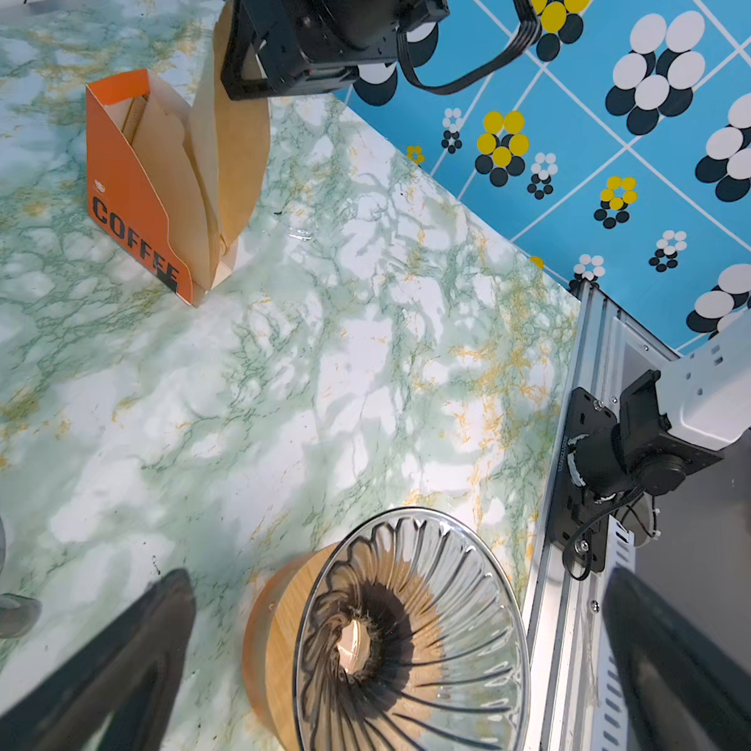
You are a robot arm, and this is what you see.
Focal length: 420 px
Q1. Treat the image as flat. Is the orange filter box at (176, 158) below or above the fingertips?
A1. Above.

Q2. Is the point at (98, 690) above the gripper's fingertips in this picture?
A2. No.

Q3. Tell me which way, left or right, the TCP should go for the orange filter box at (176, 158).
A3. Left.

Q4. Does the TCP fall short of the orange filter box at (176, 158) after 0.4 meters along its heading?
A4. No.

